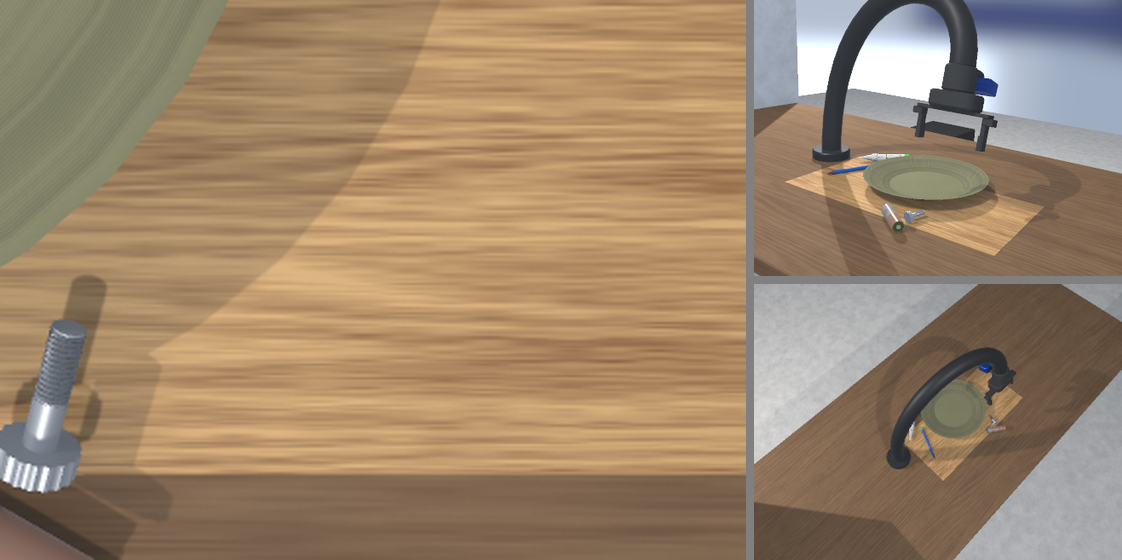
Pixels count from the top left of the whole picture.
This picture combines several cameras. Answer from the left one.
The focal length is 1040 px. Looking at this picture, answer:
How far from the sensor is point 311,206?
222 mm

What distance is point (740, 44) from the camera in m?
0.22

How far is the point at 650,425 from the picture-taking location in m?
0.25

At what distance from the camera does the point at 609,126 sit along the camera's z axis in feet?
0.73

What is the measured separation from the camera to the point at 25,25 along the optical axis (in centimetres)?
19.2

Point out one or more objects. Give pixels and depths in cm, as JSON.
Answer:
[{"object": "bolt", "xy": [41, 438], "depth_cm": 22.1}]

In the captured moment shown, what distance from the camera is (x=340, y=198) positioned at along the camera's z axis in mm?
222

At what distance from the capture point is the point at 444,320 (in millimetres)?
235

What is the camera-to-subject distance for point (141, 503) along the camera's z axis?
245mm
